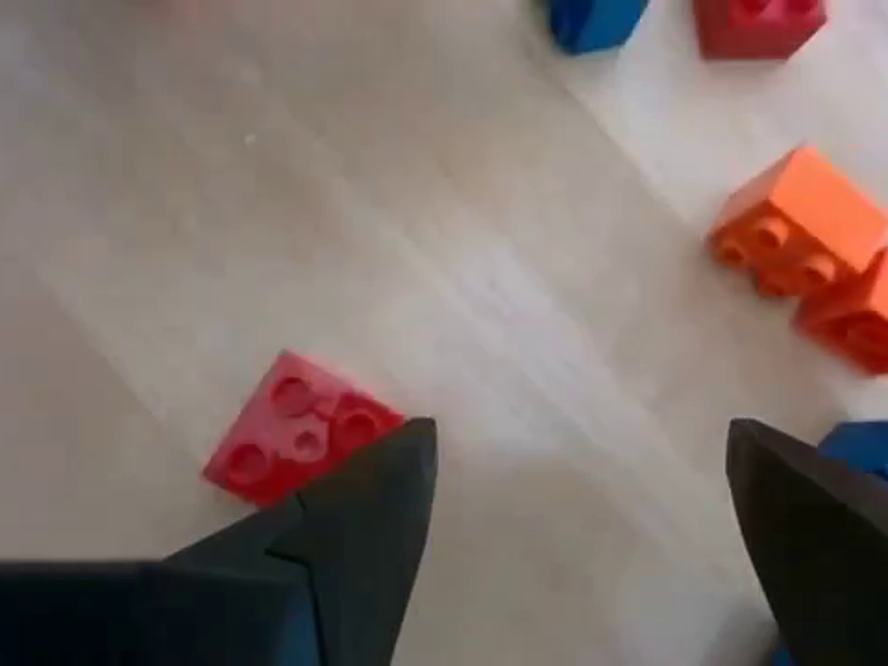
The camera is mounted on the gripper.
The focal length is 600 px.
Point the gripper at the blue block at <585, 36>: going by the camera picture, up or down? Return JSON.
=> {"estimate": "up"}
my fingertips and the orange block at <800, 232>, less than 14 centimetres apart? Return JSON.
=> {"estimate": true}
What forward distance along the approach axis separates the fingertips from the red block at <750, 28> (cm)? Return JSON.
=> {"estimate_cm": 10.0}
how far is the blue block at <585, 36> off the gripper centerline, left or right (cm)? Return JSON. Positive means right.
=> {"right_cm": 0.7}
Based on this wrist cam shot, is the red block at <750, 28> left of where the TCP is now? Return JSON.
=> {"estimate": false}
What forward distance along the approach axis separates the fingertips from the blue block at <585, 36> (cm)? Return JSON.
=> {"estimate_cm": 9.4}
